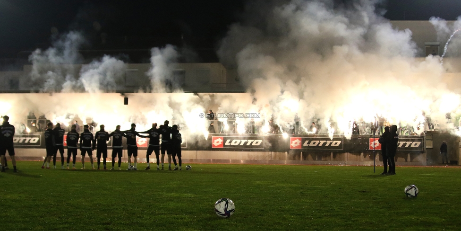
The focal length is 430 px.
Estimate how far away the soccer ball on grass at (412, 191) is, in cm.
875.8
